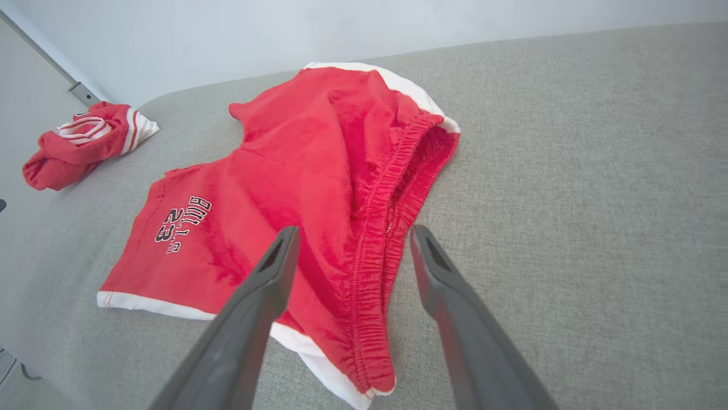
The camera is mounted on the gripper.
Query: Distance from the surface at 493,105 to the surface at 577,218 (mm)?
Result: 122 millimetres
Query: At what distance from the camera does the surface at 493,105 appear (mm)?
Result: 243 millimetres
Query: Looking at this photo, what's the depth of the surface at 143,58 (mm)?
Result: 710 millimetres
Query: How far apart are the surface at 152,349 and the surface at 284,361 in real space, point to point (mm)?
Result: 122 millimetres
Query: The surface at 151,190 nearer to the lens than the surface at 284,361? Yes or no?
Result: no
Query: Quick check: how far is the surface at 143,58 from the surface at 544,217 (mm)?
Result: 954 millimetres
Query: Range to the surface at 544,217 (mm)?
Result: 174 millimetres
